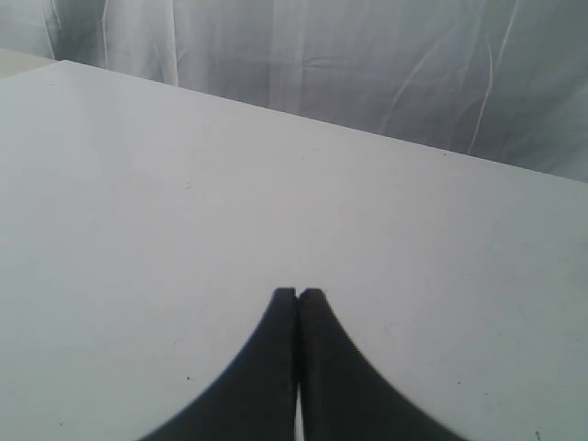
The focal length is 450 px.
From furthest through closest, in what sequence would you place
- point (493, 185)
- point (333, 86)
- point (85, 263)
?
point (333, 86) > point (493, 185) > point (85, 263)

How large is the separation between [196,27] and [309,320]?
0.84 meters

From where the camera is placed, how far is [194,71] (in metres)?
0.88

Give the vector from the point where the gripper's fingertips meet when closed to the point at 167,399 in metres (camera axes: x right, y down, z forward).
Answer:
(-0.080, 0.093, 0.167)

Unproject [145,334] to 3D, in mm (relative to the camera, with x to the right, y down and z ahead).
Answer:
(-105, 97, 327)

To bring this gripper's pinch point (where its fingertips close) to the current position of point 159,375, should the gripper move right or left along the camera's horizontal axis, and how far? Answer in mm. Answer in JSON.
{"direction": "left", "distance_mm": 89}

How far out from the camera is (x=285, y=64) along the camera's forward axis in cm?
82.8

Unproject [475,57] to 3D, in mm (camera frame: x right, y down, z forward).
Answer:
(289, -226, 722)

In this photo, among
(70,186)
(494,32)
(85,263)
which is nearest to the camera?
(85,263)

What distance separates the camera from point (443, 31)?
72.3 cm

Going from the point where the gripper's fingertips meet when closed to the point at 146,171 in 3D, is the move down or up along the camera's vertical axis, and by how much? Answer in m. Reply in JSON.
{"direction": "up", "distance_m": 0.065}

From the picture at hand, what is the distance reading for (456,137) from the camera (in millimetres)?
784

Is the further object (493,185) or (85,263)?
(493,185)

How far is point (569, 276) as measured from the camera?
0.44 metres

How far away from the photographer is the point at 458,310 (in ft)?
1.26

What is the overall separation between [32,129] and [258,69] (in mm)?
406

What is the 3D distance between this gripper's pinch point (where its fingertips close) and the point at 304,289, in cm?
26.6

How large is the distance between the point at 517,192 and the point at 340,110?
1.169ft

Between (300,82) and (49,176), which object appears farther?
(300,82)

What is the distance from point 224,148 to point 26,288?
0.30 metres

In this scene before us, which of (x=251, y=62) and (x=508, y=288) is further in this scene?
(x=251, y=62)

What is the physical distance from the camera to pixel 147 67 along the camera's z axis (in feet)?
2.98

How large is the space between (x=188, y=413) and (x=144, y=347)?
277mm

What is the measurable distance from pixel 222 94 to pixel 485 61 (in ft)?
1.55

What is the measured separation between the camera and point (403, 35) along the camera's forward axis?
0.74 meters

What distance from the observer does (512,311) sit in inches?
15.41

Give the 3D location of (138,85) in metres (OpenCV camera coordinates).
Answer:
(-0.258, -0.191, 0.760)
